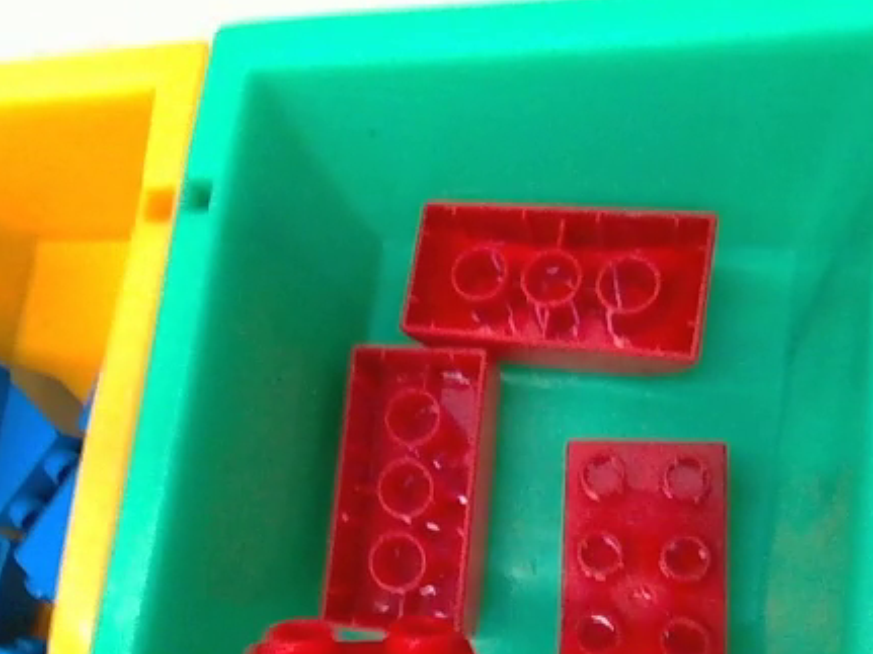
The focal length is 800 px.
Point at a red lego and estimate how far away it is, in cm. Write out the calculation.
Position in the image: (549, 286)
Endpoints: (411, 283), (704, 294)
Apparent span = √((704 - 411)² + (294 - 283)²) = 293 px
True span ≈ 6.2 cm
Depth = focal length × true span / apparent span = 800 × 6.2 / 293 = 16.9 cm
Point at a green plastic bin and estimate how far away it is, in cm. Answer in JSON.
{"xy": [799, 108], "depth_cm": 12.5}
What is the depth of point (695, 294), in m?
0.163
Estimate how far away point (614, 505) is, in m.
0.161
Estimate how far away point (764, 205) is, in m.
0.155
